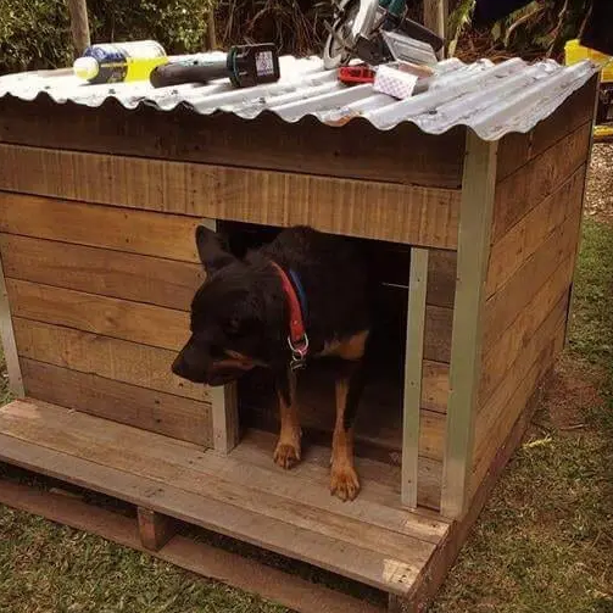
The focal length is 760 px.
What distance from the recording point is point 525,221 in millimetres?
2851

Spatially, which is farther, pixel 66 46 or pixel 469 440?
pixel 66 46

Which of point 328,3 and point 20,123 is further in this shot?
point 328,3

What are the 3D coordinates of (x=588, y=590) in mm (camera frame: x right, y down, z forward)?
(1021, 1031, 2766)

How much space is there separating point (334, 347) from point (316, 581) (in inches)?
34.3

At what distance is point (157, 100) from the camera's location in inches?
102

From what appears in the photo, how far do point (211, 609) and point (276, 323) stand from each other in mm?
1071

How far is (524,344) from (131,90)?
1924mm

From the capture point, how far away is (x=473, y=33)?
34.0 feet

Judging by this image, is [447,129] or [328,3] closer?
[447,129]

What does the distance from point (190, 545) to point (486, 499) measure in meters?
1.25

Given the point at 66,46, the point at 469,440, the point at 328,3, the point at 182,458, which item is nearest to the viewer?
the point at 469,440

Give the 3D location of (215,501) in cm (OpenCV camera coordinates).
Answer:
(-35, 74, 287)

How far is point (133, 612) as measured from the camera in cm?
267

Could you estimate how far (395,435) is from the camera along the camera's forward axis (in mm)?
3402

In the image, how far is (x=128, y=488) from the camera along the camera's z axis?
295 cm

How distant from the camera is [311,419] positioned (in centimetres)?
356

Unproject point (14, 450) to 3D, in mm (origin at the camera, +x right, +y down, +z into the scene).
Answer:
(-1254, 617, 3210)

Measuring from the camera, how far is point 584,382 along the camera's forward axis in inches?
165

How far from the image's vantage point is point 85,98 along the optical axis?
107 inches

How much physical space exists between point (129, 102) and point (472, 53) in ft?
26.8

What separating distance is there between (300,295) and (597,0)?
4.05 feet

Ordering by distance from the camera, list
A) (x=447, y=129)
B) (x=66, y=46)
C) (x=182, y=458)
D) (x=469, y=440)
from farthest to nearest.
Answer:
(x=66, y=46) > (x=182, y=458) > (x=469, y=440) > (x=447, y=129)
